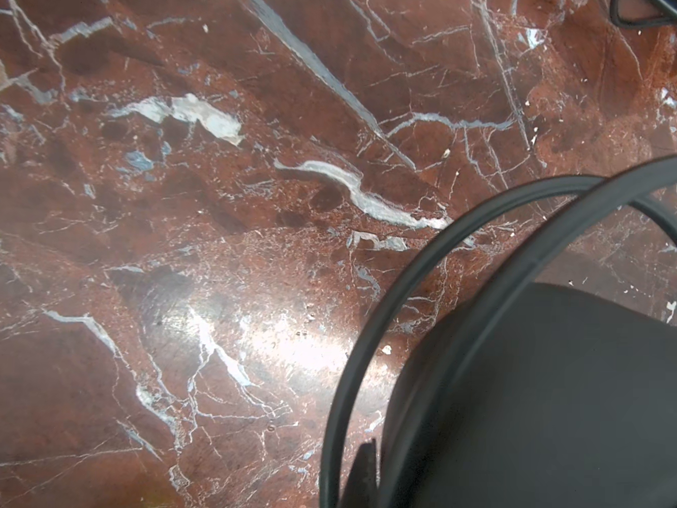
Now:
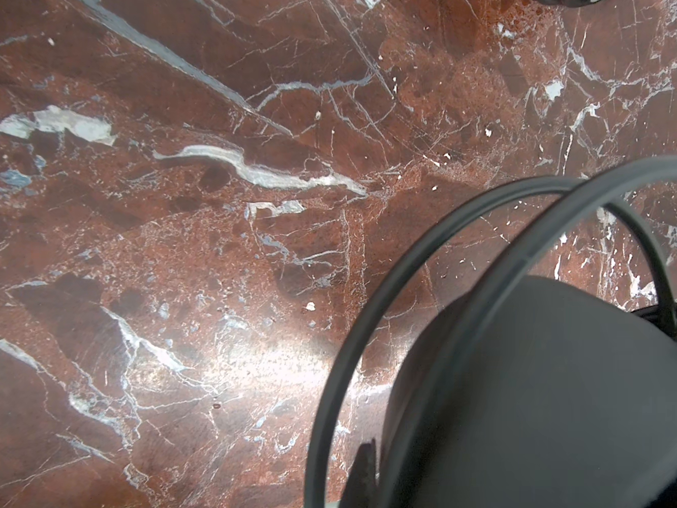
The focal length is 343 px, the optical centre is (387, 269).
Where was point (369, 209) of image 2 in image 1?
[472, 261]
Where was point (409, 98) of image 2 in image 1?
[545, 152]
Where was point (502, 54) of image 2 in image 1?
[658, 123]
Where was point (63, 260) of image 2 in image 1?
[163, 252]
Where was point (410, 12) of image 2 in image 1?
[571, 59]
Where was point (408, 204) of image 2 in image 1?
hidden
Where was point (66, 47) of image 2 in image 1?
[218, 36]
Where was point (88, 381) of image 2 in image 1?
[157, 376]
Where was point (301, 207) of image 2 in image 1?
[404, 245]
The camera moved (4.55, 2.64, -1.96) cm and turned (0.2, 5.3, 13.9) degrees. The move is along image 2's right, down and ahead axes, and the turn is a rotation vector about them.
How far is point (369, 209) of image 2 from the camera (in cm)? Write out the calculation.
In image 1: (472, 261)
Lens distortion: small
With the camera's turn undone = (472, 261) rotated by (-0.2, -5.3, -13.9) degrees = (435, 246)
Shift in x = 435 - 369 = 66 px
Pixels from centre = 435 - 387 = 48 px
Depth = (focal length · move right - pixels from centre · move ahead) / shift = (343 · 4.55 - 48 · (-1.96)) / 66 = (1560.65 - (-94.08)) / 66 = 1654.73 / 66 = 25.1 cm
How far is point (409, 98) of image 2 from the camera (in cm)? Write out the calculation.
In image 1: (545, 152)
Lens distortion: small, but non-square pixels can throw off triangulation
Estimated depth ≈ 24.7 cm
